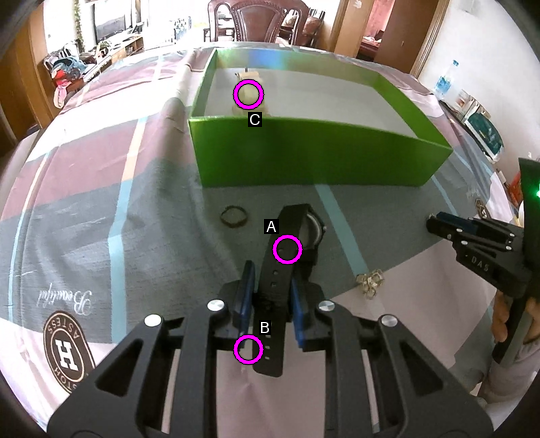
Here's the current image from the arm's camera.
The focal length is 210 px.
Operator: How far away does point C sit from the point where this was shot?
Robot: 187 mm
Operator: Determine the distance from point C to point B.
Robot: 224 mm
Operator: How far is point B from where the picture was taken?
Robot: 115 mm
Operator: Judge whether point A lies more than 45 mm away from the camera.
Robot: yes
